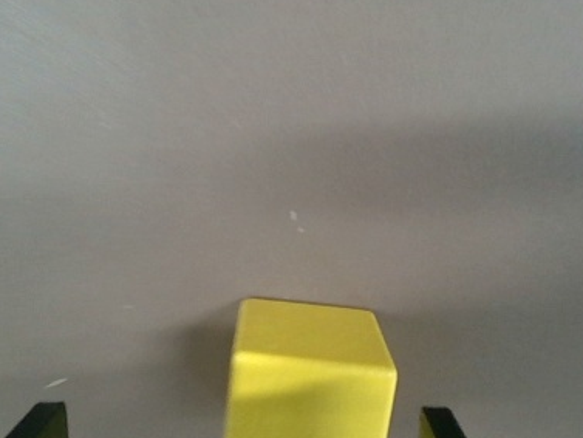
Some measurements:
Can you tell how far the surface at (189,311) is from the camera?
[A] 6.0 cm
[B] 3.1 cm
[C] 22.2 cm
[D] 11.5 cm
C
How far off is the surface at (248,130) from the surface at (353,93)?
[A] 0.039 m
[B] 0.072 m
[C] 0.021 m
A
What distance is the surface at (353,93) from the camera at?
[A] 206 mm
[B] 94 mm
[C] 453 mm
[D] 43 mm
A
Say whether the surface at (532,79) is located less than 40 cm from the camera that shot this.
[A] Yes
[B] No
A
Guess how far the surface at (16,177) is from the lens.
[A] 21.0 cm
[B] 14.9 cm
A
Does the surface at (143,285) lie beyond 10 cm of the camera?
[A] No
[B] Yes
B
